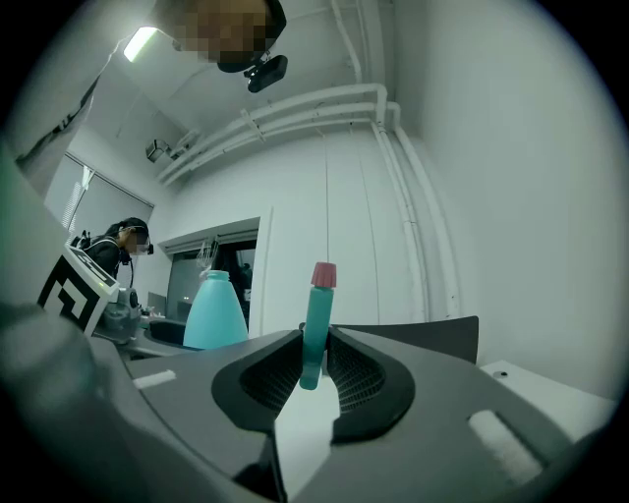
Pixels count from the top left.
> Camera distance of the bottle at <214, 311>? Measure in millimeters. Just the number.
127
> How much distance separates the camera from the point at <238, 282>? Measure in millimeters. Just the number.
1500
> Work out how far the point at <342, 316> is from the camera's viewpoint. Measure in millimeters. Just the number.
832
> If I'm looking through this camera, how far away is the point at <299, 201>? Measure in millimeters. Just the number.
1136
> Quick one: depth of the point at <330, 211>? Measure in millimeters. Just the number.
1037
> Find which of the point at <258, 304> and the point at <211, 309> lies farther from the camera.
point at <258, 304>
